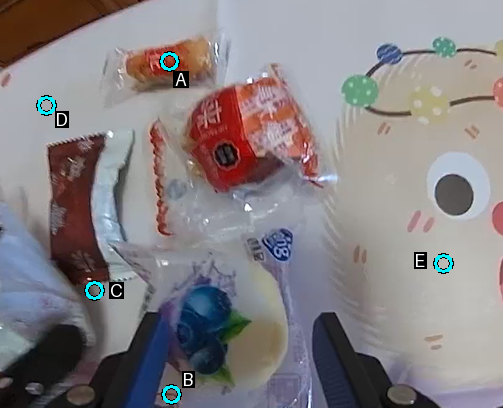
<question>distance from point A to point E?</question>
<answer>15.9 centimetres</answer>
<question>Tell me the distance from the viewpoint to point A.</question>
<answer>18.2 centimetres</answer>
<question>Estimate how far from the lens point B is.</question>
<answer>12.2 centimetres</answer>
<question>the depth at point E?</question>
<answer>14.2 centimetres</answer>
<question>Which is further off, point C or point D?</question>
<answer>point D</answer>
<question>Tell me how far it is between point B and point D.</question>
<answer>20.4 centimetres</answer>
